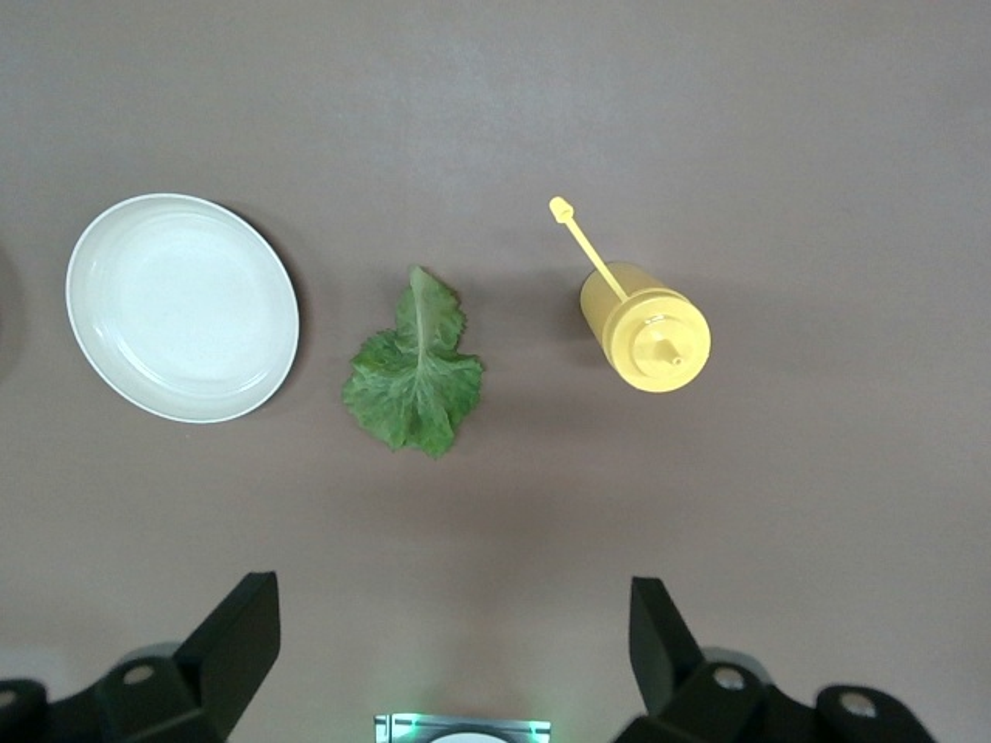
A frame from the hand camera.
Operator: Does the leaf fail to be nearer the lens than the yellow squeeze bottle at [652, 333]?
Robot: yes
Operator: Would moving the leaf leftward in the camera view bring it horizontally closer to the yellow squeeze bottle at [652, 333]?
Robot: no
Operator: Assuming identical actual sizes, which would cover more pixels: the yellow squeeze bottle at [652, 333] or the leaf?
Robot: the yellow squeeze bottle
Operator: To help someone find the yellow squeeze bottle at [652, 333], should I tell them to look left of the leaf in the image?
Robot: no
